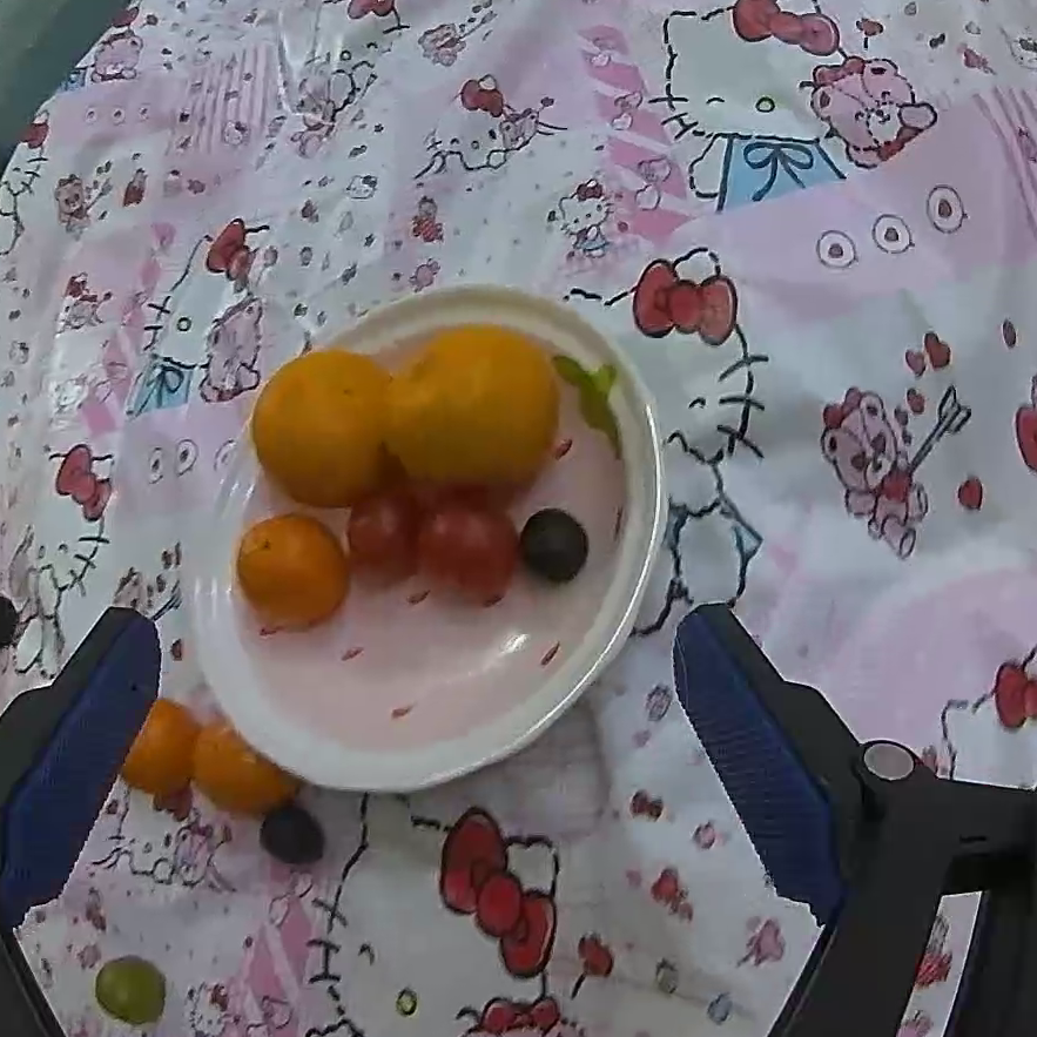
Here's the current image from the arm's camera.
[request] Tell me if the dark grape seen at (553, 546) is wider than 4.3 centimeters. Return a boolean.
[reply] false
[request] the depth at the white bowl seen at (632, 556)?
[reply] 20.6 centimeters
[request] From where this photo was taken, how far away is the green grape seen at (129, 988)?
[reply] 21.2 centimeters
